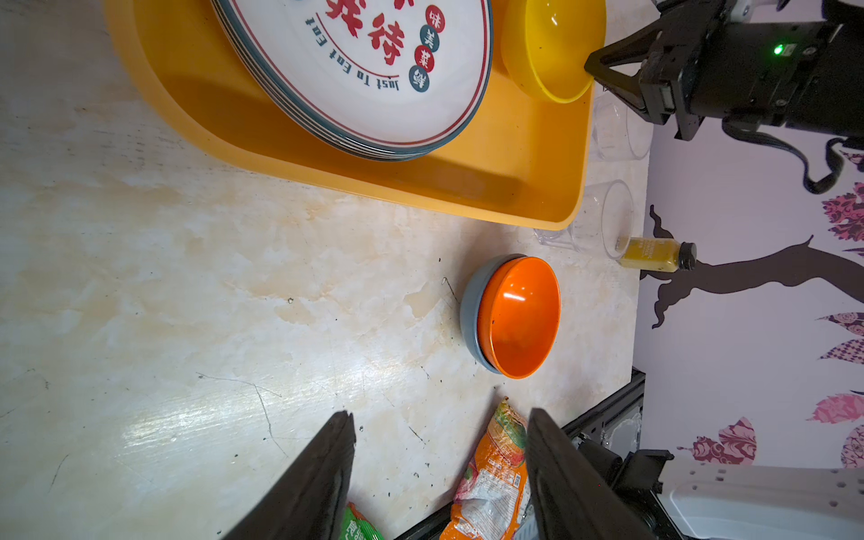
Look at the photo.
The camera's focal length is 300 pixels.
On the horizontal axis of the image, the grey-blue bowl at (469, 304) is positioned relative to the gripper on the right.
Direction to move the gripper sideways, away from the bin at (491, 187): left.
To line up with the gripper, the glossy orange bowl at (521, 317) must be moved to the left in this image.
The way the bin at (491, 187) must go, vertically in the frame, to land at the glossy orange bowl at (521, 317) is down.
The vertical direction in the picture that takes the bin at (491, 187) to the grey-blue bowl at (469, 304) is down.
